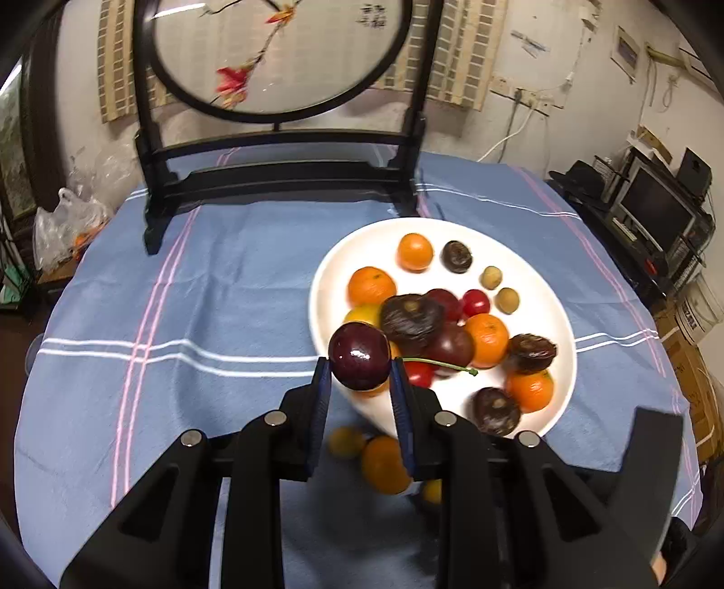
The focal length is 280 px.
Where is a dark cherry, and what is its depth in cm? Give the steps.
Location: (358, 352)
Edge pixels: (354, 321), (364, 390)
Size in the image = sqrt((364 - 354)^2 + (390 - 321)^2) = 70 px
Real size: about 2.9 cm
Distance from the camera = focal length * real size / size in the image = 280 * 2.9 / 70 = 11.6 cm
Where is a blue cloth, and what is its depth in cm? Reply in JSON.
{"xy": [227, 332], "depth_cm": 21.9}
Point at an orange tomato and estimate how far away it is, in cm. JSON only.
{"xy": [488, 332], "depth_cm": 20.0}
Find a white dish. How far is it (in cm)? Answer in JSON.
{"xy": [373, 244], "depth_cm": 28.1}
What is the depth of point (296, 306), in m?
0.250
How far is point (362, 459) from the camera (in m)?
0.153
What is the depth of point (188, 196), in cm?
30.4
